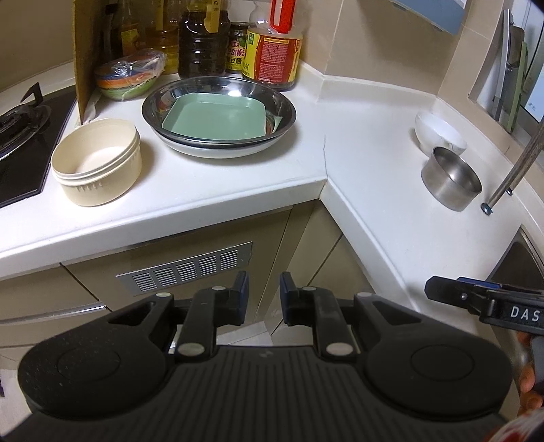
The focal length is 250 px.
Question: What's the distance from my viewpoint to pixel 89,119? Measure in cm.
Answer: 34.7 centimeters

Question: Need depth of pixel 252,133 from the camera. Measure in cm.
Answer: 32.8 centimeters

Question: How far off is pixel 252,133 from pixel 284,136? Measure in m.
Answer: 0.062 meters

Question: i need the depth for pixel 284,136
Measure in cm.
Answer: 36.9 centimeters

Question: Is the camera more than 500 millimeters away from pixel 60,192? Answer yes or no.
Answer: no

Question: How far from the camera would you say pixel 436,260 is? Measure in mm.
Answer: 262 millimeters

